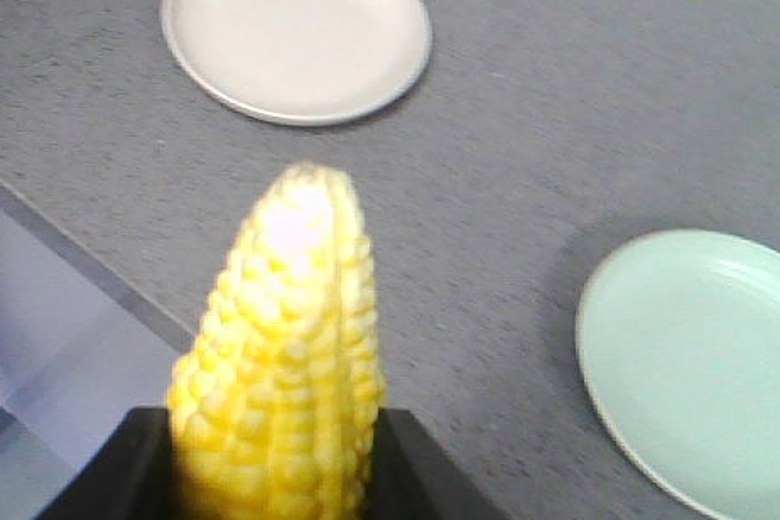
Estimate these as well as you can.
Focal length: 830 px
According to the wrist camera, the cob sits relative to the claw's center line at 2 cm up.
